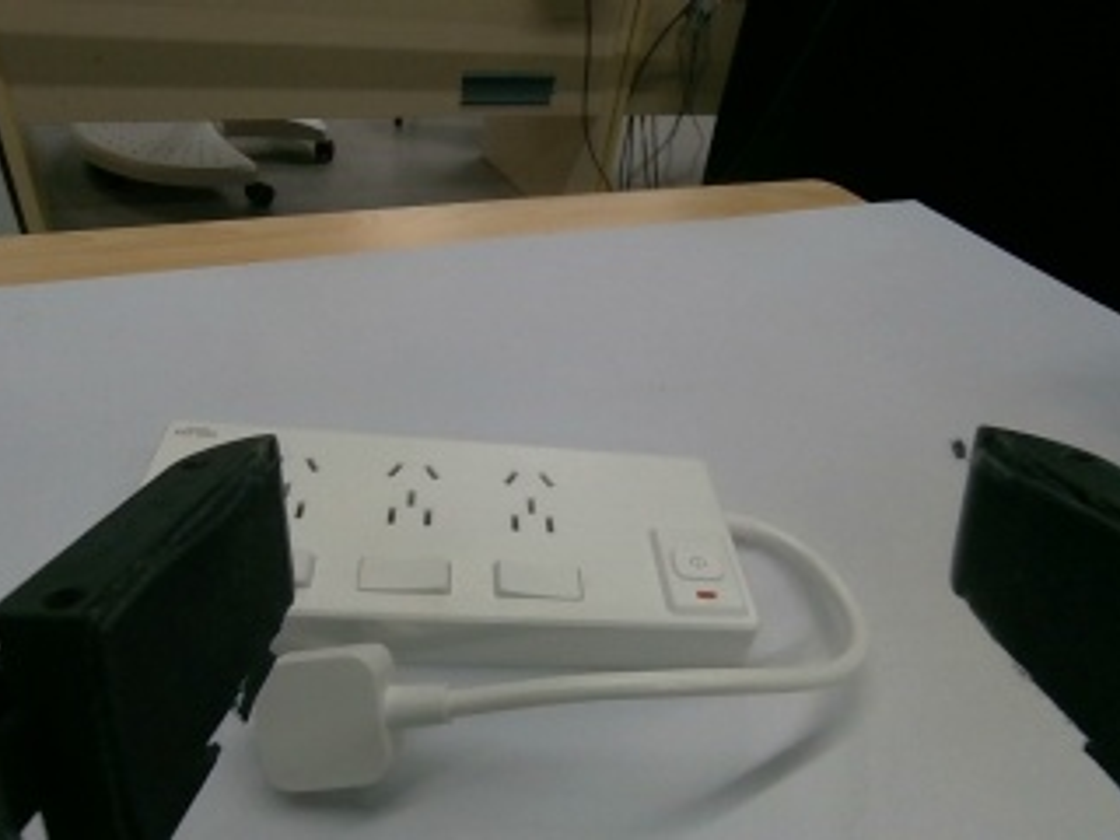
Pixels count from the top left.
What is the camera-relative position of the white power strip, in centimeters, with the axes x right, y down, z forward?
=> -1.9, 4.6, 26.1
position of the plug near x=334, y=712 wrt camera, x right, y down, z forward, units centimeters?
=> -5.6, 7.8, 20.3
